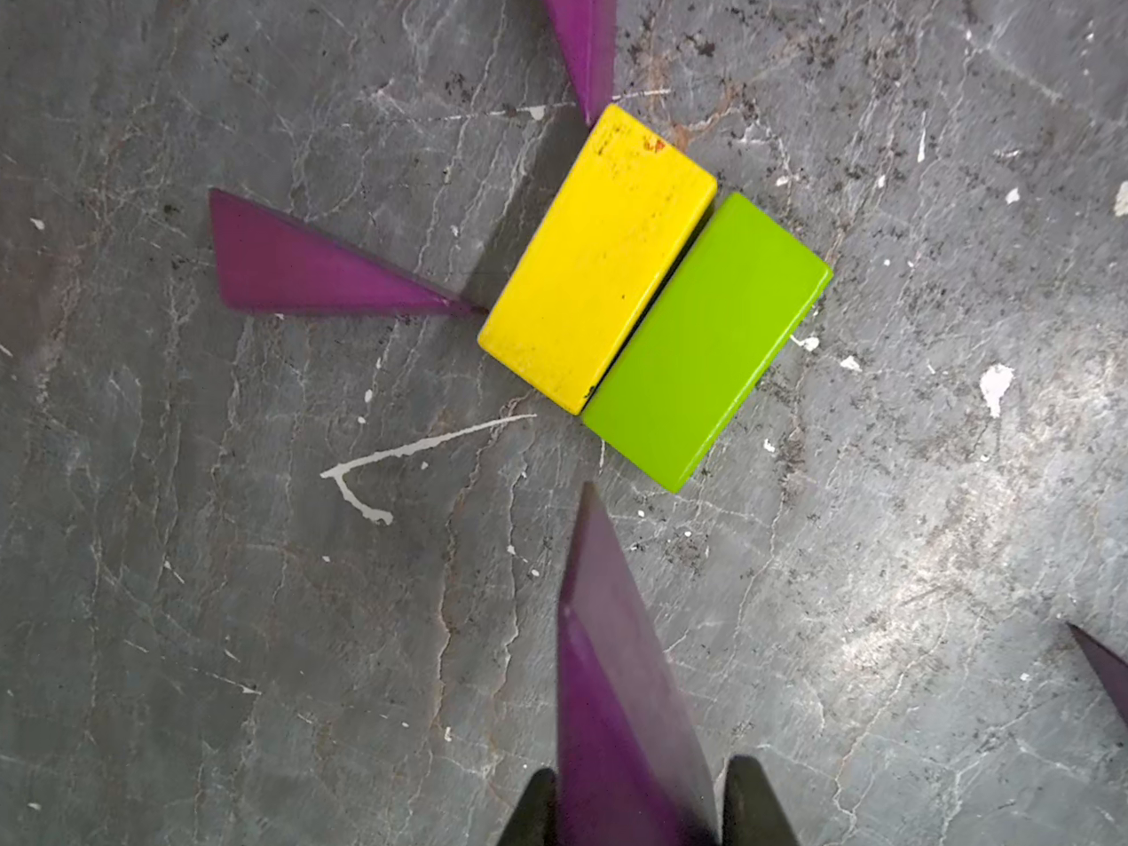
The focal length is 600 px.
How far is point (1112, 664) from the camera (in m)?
0.152
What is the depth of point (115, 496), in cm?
18.9
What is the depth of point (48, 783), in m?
0.209
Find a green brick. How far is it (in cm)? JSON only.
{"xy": [745, 288], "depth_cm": 13.2}
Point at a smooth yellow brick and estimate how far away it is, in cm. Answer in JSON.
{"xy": [632, 200], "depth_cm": 13.1}
